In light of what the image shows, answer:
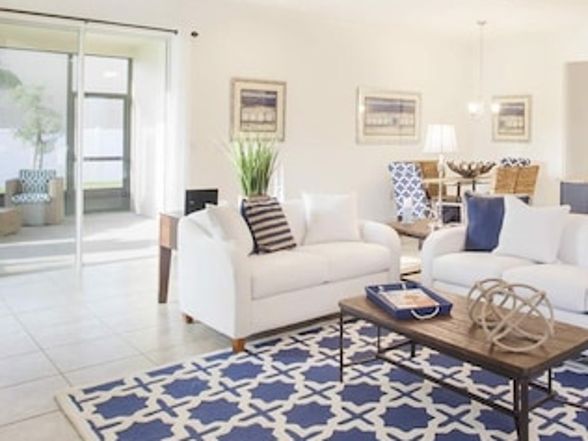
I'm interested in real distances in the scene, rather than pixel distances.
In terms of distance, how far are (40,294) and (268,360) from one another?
2.62 meters

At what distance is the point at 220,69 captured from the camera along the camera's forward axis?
6.82 metres

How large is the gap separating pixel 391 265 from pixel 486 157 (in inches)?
197

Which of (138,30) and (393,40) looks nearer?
(138,30)

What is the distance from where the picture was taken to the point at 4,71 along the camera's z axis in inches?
237

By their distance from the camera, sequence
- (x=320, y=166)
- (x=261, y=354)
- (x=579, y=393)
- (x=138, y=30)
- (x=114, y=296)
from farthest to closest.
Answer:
(x=320, y=166)
(x=138, y=30)
(x=114, y=296)
(x=261, y=354)
(x=579, y=393)

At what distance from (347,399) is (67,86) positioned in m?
4.57

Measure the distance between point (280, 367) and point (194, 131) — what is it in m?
3.68

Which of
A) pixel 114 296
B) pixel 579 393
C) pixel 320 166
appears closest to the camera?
pixel 579 393

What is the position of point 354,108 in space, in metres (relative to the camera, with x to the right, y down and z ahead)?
(0.80, -1.46, 7.96)

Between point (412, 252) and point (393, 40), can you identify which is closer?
point (412, 252)

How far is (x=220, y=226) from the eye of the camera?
4.14 meters

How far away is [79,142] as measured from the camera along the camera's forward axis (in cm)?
634

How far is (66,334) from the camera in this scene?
4440 mm

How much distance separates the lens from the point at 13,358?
4001 millimetres

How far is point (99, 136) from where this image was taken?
6597 mm

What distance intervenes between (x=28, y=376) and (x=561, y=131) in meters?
6.89

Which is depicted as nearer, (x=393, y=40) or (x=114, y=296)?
(x=114, y=296)

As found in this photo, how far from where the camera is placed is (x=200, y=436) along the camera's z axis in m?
2.85

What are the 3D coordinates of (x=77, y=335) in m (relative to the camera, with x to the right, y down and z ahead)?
(-1.39, 0.75, 4.39)

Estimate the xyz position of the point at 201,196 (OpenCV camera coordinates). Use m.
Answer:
(-0.77, -0.22, 5.54)

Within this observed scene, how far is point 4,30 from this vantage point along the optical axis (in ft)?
19.6

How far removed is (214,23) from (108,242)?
2581 mm
